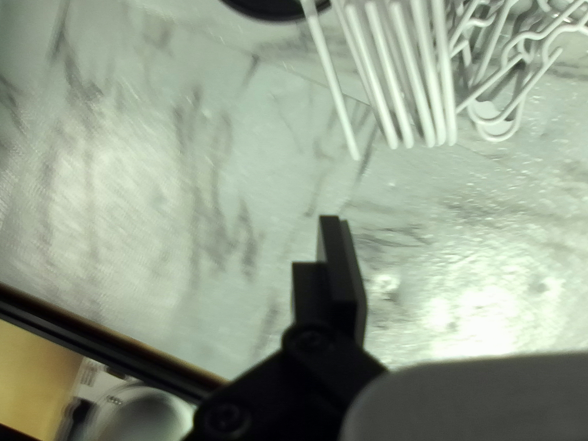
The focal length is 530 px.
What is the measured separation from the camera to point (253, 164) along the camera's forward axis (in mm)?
507

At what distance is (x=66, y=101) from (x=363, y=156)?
0.915ft

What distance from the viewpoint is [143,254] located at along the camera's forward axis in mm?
531

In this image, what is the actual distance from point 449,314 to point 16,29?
1.577ft

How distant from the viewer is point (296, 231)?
1.697ft

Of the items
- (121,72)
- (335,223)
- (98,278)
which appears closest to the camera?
(335,223)

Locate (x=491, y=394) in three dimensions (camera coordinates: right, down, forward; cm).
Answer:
(2.8, 2.5, 7.7)

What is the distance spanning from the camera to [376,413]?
0.076m

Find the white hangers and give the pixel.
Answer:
[446, 76]

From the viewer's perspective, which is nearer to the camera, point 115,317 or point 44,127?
point 44,127

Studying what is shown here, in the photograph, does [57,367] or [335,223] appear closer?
[335,223]

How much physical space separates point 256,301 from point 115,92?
0.237 meters

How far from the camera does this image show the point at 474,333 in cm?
52.7

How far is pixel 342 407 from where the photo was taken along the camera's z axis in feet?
0.310

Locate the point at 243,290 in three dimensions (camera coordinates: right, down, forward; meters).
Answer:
(-0.050, 0.069, 0.533)

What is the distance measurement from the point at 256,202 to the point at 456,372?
0.439 metres

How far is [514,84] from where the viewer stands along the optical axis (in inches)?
18.74

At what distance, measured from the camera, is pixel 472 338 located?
52.8 centimetres
